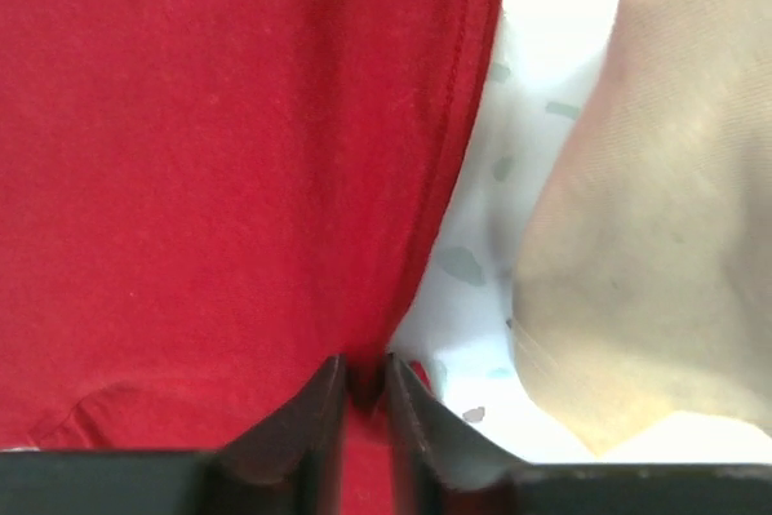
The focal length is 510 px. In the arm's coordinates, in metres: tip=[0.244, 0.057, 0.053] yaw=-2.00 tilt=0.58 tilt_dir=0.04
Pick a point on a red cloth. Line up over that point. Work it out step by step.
Red cloth: at (199, 180)
Where the gripper would land: (386, 332)
Error right in the image ≈ -0.075 m
Error up in the image ≈ 0.046 m
Image right, in the arm's axes = (cos(yaw), sin(yaw)) = (cos(-2.00), sin(-2.00)) = (-0.416, -0.909)
Image up, in the arm's axes = (-sin(yaw), cos(yaw)) = (0.909, -0.416)
Move = error right × image right + error up × image up = -0.075 × (-0.416, -0.909) + 0.046 × (0.909, -0.416) = (0.073, 0.049) m
New position = tip + move = (0.244, 0.057) + (0.073, 0.049) = (0.317, 0.106) m
Distance to move = √(0.073² + 0.049²) = 0.088 m
Already lined up (within 0.02 m)? 0.088 ≥ 0.02, so no
